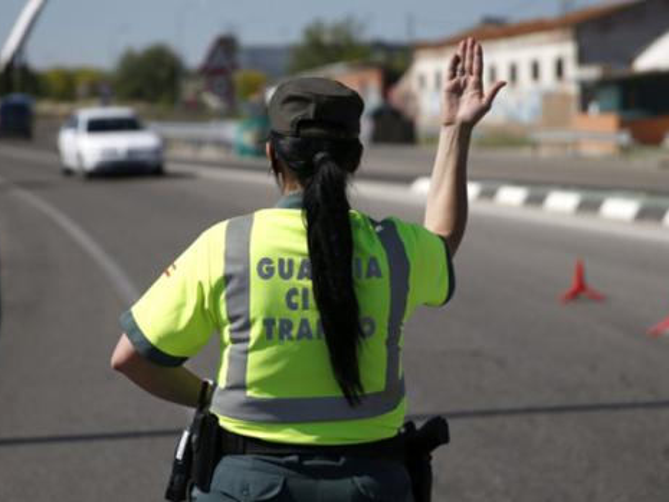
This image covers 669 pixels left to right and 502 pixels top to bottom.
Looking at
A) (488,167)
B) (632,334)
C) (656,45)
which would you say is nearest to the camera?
(632,334)

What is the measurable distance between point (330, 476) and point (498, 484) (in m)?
3.65

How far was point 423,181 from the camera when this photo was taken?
89.3ft

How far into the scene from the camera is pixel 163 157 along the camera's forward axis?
34.3 metres

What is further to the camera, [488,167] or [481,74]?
[488,167]

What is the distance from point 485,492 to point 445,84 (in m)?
3.28

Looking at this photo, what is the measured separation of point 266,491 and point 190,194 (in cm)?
2489

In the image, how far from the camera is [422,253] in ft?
9.80

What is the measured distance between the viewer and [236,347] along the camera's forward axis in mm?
2883

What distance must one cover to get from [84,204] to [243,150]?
22.5 meters

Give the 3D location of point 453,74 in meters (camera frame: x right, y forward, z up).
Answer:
(0.27, 3.34, 0.40)

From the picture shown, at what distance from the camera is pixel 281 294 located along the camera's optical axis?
2846 millimetres

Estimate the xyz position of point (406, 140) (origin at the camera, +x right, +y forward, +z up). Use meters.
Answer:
(3.26, 66.23, 5.03)

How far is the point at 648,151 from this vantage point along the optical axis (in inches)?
1813

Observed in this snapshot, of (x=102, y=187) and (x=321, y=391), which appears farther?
(x=102, y=187)

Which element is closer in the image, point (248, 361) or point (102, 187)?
point (248, 361)

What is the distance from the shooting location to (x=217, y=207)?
945 inches

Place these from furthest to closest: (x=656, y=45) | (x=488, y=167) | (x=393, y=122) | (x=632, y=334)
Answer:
1. (x=393, y=122)
2. (x=656, y=45)
3. (x=488, y=167)
4. (x=632, y=334)

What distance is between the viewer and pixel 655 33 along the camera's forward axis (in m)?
72.7

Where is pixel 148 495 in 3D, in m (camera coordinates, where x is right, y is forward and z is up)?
(-0.80, 6.24, -1.05)

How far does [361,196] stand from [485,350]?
16874 millimetres

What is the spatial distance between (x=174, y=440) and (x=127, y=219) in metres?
15.3

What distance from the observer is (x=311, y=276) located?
283cm
